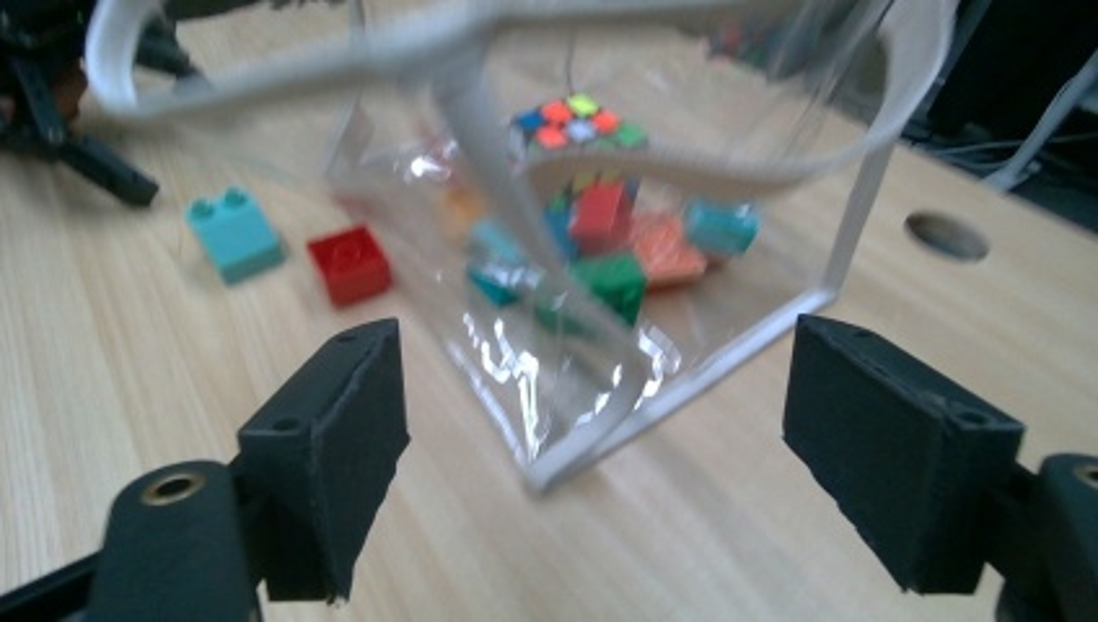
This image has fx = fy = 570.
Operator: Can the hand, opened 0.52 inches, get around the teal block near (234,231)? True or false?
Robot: False
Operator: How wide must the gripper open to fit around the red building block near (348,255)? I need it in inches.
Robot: ~1.2 inches
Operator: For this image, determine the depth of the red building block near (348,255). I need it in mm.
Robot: ~278 millimeters
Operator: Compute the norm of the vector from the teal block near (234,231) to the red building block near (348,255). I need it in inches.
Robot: ~2.3 inches
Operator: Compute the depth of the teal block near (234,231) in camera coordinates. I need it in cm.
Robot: ~27.8 centimeters
